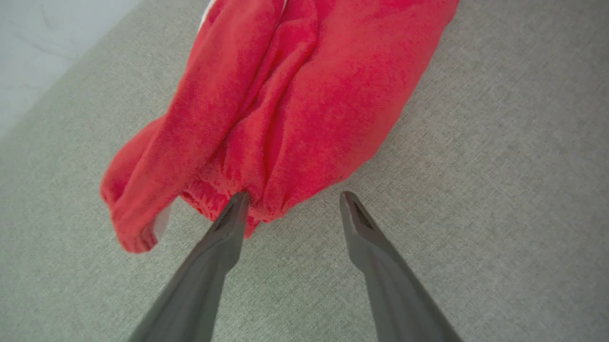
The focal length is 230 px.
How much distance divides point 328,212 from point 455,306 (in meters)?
0.081

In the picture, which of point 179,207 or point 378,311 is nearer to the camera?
point 378,311

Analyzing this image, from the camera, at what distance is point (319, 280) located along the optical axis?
12.9 cm

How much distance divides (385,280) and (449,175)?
0.088m

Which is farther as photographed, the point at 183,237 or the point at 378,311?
the point at 183,237

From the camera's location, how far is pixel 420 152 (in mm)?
132

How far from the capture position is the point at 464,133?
13.0cm

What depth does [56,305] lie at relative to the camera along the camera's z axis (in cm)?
15.2

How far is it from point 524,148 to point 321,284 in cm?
13.5

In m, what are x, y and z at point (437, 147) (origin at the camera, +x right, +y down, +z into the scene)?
(0.076, -0.009, 0.131)

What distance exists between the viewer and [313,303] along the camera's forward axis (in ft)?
0.418

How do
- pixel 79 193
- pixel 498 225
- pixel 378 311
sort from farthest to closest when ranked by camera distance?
pixel 79 193
pixel 498 225
pixel 378 311

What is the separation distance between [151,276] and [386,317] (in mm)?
148

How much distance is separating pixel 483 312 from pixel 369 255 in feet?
0.312

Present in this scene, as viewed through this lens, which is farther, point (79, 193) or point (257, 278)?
point (79, 193)

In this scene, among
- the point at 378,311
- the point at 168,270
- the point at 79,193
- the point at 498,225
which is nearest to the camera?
the point at 378,311

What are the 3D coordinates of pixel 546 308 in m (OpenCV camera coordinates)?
(0.126, 0.076, 0.112)

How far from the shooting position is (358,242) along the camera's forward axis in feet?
0.264

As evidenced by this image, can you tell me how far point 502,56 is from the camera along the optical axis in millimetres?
135

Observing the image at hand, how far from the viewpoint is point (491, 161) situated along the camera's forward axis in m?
0.126

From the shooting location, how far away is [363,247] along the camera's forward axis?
7.8 centimetres

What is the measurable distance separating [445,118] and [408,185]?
4.5 centimetres

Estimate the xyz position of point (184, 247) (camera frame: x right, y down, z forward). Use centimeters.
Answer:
(-7.4, 5.1, 14.2)
